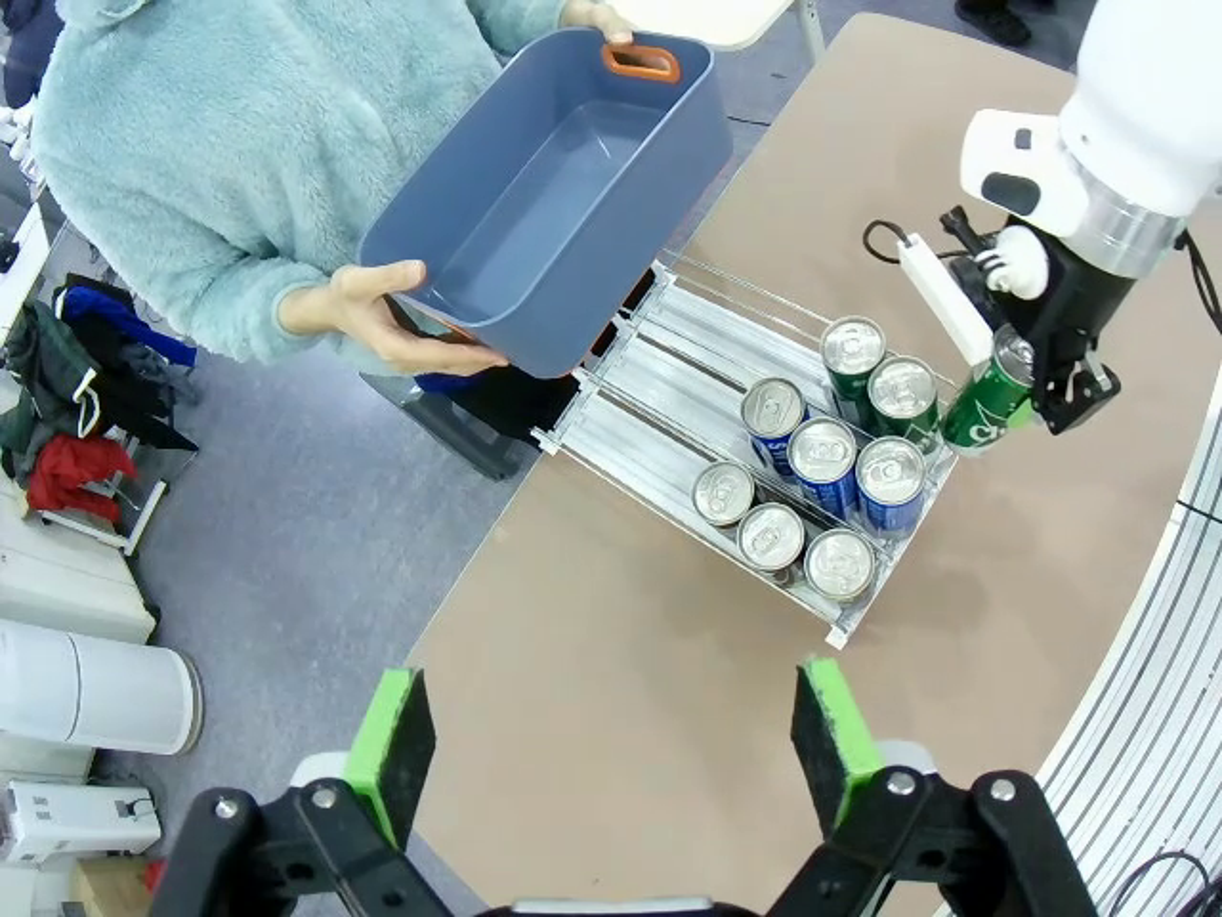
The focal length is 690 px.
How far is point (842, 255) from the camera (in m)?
0.679
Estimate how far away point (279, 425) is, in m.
2.232
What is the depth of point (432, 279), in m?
0.569
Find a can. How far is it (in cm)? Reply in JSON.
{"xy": [821, 444], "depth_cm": 49.5}
